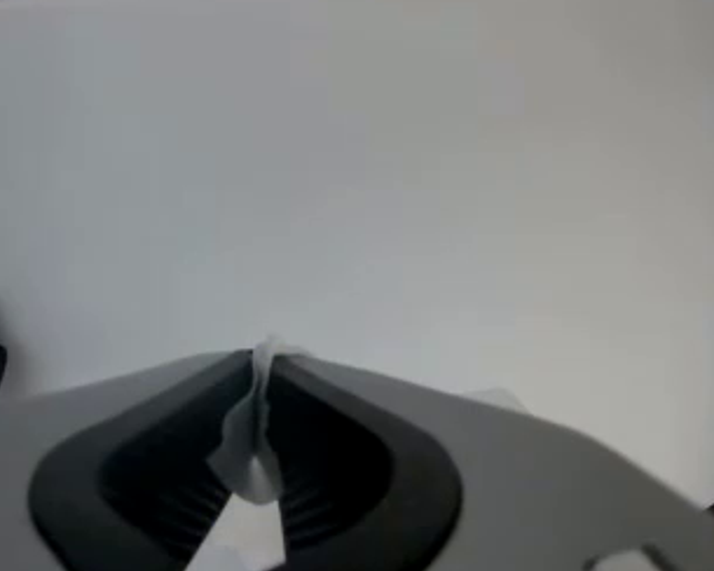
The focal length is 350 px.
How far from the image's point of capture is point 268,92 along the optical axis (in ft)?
2.209

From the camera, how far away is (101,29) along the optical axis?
623mm

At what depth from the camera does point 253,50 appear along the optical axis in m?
0.654

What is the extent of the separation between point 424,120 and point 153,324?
2.508 feet

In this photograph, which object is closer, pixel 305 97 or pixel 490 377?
pixel 305 97

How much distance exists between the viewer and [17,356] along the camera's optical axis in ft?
2.527

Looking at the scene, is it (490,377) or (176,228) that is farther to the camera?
(490,377)

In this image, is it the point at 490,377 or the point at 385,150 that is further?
the point at 490,377

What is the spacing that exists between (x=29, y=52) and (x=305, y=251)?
109.0 centimetres

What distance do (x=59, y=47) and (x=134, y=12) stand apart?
0.286 m

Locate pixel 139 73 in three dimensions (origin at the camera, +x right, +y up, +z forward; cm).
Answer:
(-53.0, 51.3, 65.2)

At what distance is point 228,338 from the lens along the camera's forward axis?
760 mm

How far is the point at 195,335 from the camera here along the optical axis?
76.0 centimetres

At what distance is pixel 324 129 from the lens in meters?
0.691

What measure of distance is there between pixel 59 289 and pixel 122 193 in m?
0.335

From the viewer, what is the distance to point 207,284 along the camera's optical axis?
0.740 m

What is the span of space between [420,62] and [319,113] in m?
0.250

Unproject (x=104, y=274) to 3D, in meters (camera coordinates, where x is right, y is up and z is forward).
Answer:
(-0.611, -0.005, 0.735)

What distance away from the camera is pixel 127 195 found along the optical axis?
704mm

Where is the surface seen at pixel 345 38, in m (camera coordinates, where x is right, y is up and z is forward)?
(0.000, 0.533, 0.657)

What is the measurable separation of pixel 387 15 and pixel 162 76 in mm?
565
